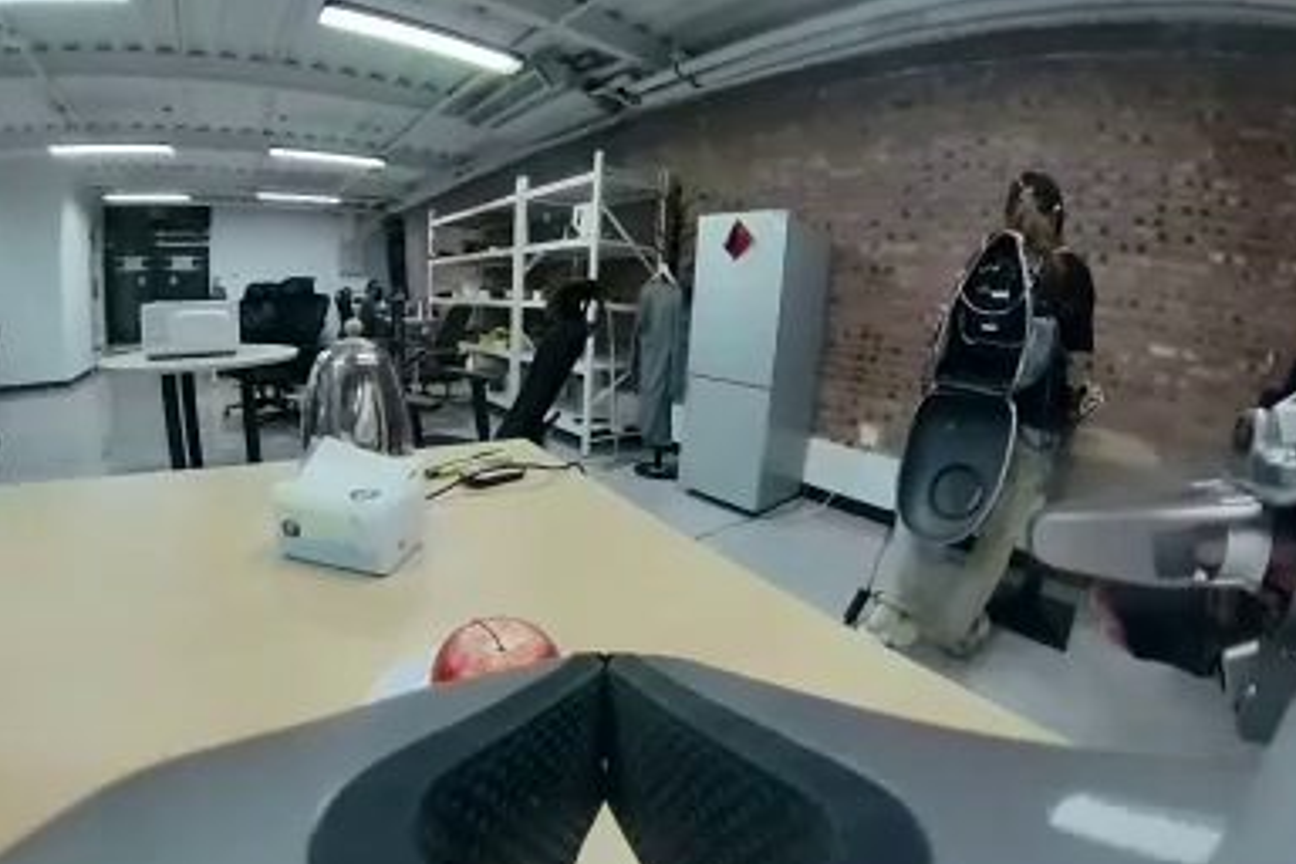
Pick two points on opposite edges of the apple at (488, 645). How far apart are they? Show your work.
Real span ≈ 6.4 cm
Edge pixels: (436, 653), (547, 638)
Span in the image = √((547 − 436)² + (653 − 638)²) = 112 px
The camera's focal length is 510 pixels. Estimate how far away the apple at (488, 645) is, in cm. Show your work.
Distance = focal length × real span ÷ span in the image = 510 × 6.4 ÷ 112 = 29.1 cm
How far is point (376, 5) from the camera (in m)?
2.504
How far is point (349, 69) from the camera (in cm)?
338.4
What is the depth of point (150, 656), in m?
0.305
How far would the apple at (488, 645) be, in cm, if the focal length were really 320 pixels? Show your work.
Distance = focal length × real span ÷ span in the image = 320 × 6.4 ÷ 112 = 18.3 cm
